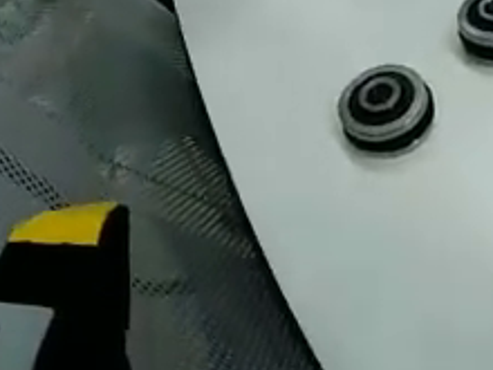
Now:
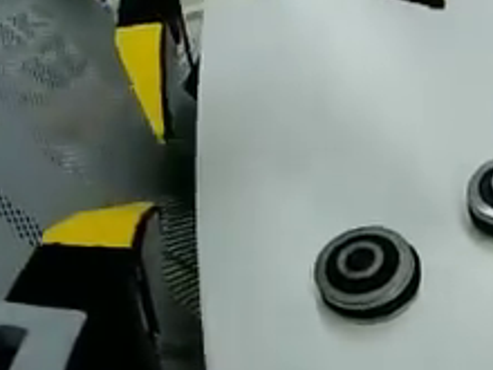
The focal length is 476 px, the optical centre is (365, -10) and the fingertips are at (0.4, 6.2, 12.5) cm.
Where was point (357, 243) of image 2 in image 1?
[375, 80]
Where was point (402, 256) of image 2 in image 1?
[416, 87]
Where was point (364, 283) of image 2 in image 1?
[385, 115]
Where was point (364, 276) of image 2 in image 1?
[384, 109]
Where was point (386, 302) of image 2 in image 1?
[406, 131]
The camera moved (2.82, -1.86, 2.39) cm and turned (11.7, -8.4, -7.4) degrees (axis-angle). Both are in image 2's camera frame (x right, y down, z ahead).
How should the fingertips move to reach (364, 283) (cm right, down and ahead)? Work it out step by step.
Match in image 1: (385, 115)
Lens distortion: large, but it has little effect on this depth
Corrected for the turn = (385, 115) rotated by (-11.7, 8.4, 7.4) degrees = (436, 236)
Shift in x = 436 − 364 = 72 px
Pixels from centre = 436 − 365 = 71 px
Depth = (focal length × move right − pixels from centre × move ahead) / shift = (476 × 2.82 − 71 × 2.39) / 72 = (1342.32 − 169.69) / 72 = 1172.63 / 72 = 16.3 cm
Right of the camera ≈ 0.0 cm
Down from the camera ≈ 11.6 cm
Offset = (right, down, depth) − fingertips = (0.0, 11.6, 16.3) − (0.4, 6.2, 12.5) = (-0.4, 5.4, 3.8) cm
If I closed now, would that point be between the fingertips? no
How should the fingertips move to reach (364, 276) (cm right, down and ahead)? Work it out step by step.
Match in image 1: (384, 109)
Lens distortion: large, but it has little effect on this depth
Corrected for the turn = (384, 109) rotated by (-11.7, 8.4, 7.4) degrees = (435, 229)
Shift in x = 435 − 364 = 71 px
Pixels from centre = 435 − 365 = 70 px
Depth = (focal length × move right − pixels from centre × move ahead) / shift = (476 × 2.82 − 70 × 2.39) / 71 = (1342.32 − 167.3) / 71 = 1175.02 / 71 = 16.5 cm
Right of the camera ≈ 0.0 cm
Down from the camera ≈ 11.4 cm
Offset = (right, down, depth) − fingertips = (0.0, 11.4, 16.5) − (0.4, 6.2, 12.5) = (-0.4, 5.2, 4.0) cm
If I closed now, would that point be between the fingertips? no
